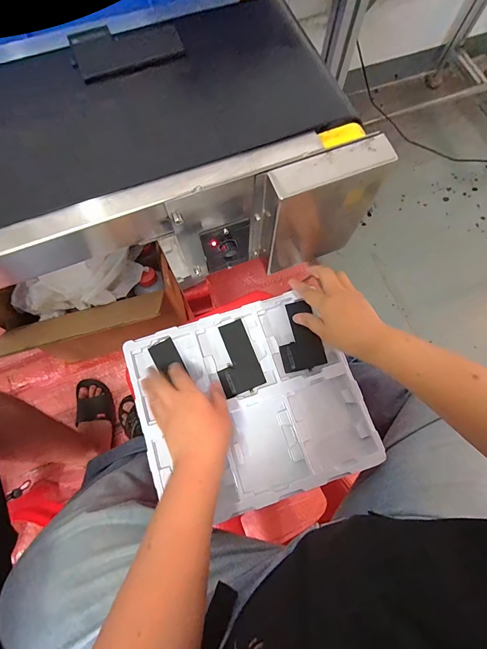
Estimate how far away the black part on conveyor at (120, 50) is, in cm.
33.4
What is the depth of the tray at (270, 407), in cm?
47.5
